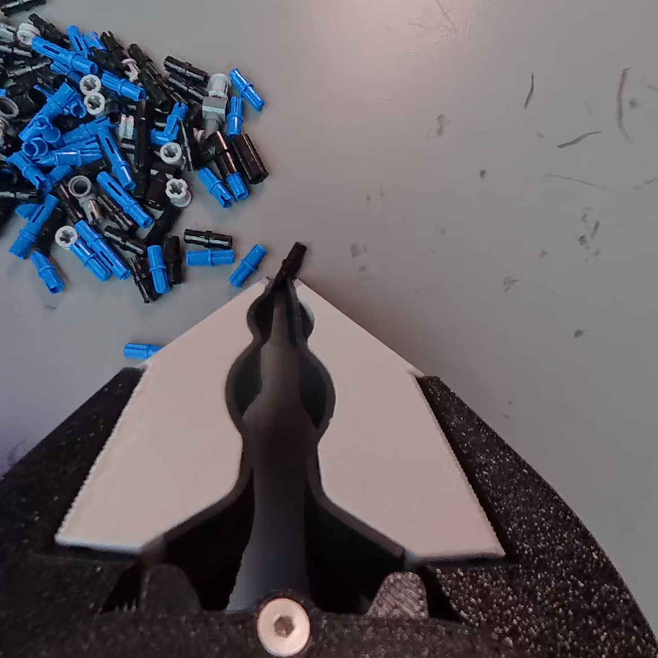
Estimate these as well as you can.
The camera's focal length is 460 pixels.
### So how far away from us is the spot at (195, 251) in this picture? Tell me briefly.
The range from the camera to the spot at (195, 251) is 0.153 meters.

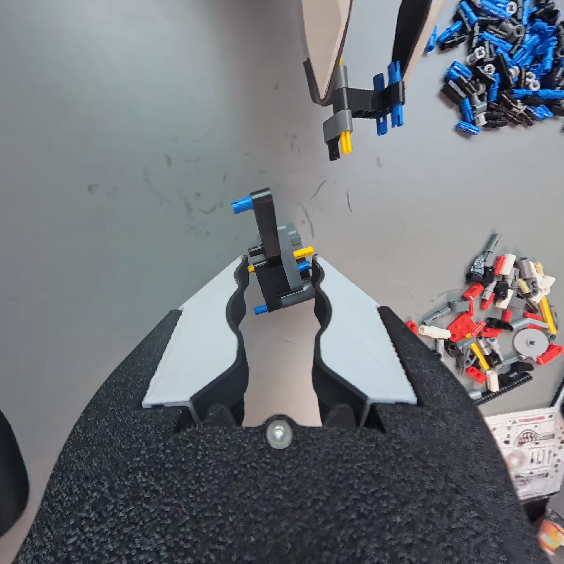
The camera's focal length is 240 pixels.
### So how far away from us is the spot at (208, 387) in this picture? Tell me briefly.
The range from the camera to the spot at (208, 387) is 0.065 meters.

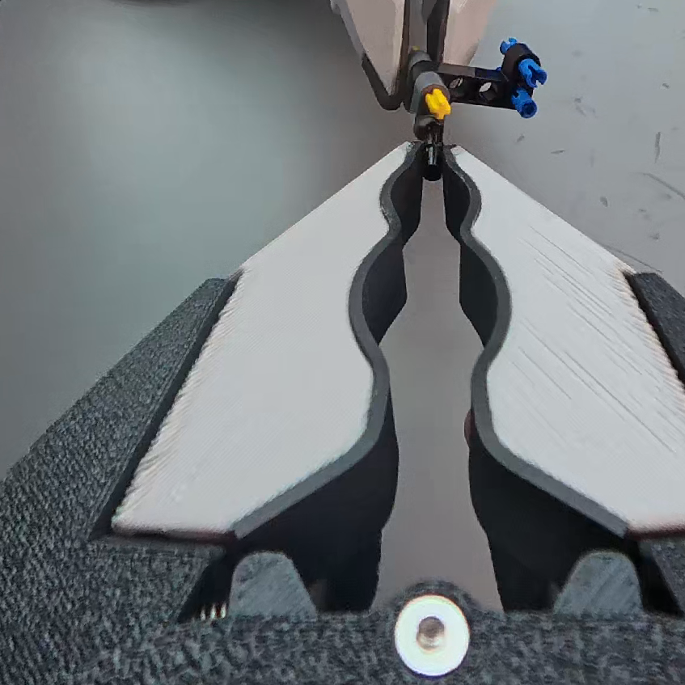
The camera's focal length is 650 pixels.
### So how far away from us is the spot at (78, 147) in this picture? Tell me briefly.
The range from the camera to the spot at (78, 147) is 0.249 meters.

